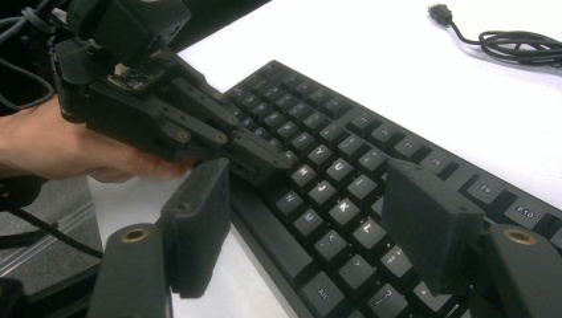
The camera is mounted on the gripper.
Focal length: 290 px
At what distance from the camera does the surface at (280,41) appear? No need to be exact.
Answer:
roughly 35 cm
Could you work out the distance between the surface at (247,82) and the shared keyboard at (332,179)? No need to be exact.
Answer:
roughly 14 cm
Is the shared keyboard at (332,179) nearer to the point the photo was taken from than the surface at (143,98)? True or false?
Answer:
false
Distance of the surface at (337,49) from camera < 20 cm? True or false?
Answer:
false
